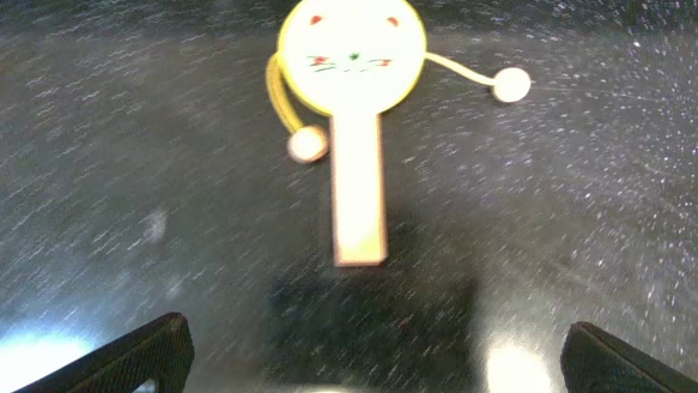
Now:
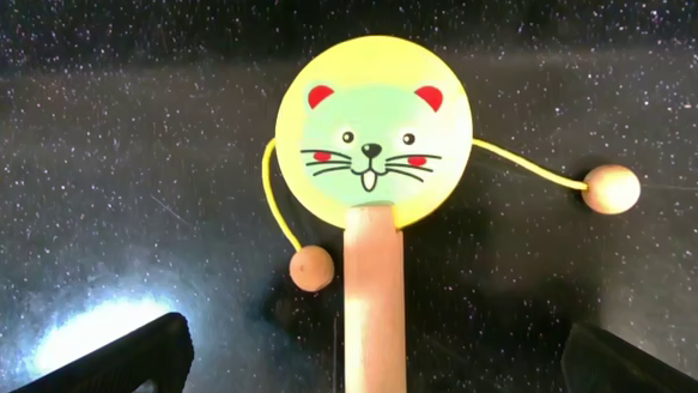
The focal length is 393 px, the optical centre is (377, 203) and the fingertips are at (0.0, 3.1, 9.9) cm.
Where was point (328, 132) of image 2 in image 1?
[323, 44]
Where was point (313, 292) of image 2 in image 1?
[305, 169]
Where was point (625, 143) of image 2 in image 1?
[520, 61]
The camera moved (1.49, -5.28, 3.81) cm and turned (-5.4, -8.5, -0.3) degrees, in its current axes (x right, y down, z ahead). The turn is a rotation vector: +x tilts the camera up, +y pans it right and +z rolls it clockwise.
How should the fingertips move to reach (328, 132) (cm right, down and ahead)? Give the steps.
Match in image 1: (323, 44)
Lens distortion: small
With the camera's turn undone = (323, 44) rotated by (5.4, 8.5, 0.3) degrees = (382, 1)
Disparity in y = 1 - 132 = -131 px
Pixels from centre = 1 - 203 = -202 px
Depth = (focal length × move down - pixels from centre × move ahead) / disparity = (393 × (-5.28) - (-202) × 3.81) / (-131) = (-2075.04 - (-769.62)) / (-131) = -1305.42 / (-131) = 10.0 cm
Right of the camera = (x - centre x) × depth / focal length = (328 - 377) × 10.0 / 393 = -1.2 cm
Down from the camera = (y - centre y) × depth / focal length = (132 - 203) × 10.0 / 393 = -1.8 cm
Offset = (right, down, depth) - fingertips = (-1.2, -1.8, 10.0) - (0.0, 3.1, 9.9) = (-1.2, -4.9, 0.1) cm
If I closed now, would that point be between the fingertips? no
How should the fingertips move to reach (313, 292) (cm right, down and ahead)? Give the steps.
Match in image 1: (305, 169)
Lens distortion: small
With the camera's turn undone = (305, 169) rotated by (5.4, 8.5, 0.3) degrees = (364, 132)
Disparity in y = 132 - 292 = -160 px
Pixels from centre = 132 - 203 = -71 px
Depth = (focal length × move down - pixels from centre × move ahead) / disparity = (393 × (-5.28) - (-71) × 3.81) / (-160) = (-2075.04 - (-270.51)) / (-160) = -1804.53 / (-160) = 11.3 cm
Right of the camera = (x - centre x) × depth / focal length = (313 - 377) × 11.3 / 393 = -1.8 cm
Down from the camera = (y - centre y) × depth / focal length = (292 - 203) × 11.3 / 393 = 2.6 cm
Offset = (right, down, depth) - fingertips = (-1.8, 2.6, 11.3) - (0.0, 3.1, 9.9) = (-1.8, -0.5, 1.4) cm
If I closed now, would that point be between the fingertips? maybe
